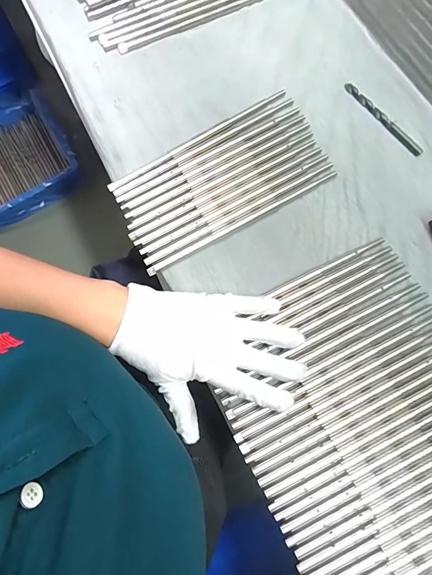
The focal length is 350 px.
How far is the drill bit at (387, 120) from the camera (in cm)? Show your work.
Endpoints: (346, 83), (420, 154)
Real size ≈ 10.7 cm
Size in the image = √((420 − 346)² + (154 − 83)²) = 103 px
Depth = focal length × real size / size in the image = 350 × 10.7 / 103 = 36.4 cm
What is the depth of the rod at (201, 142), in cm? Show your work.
Endpoints: (112, 194), (293, 105)
Real size ≈ 20.9 cm
Size in the image = √((293 − 112)² + (194 − 105)²) = 202 px
Depth = focal length × real size / size in the image = 350 × 20.9 / 202 = 36.2 cm
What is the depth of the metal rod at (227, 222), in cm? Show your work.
Endpoints: (147, 270), (333, 170)
Real size ≈ 21.0 cm
Size in the image = √((333 − 147)² + (270 − 170)²) = 211 px
Depth = focal length × real size / size in the image = 350 × 21.0 / 211 = 34.8 cm
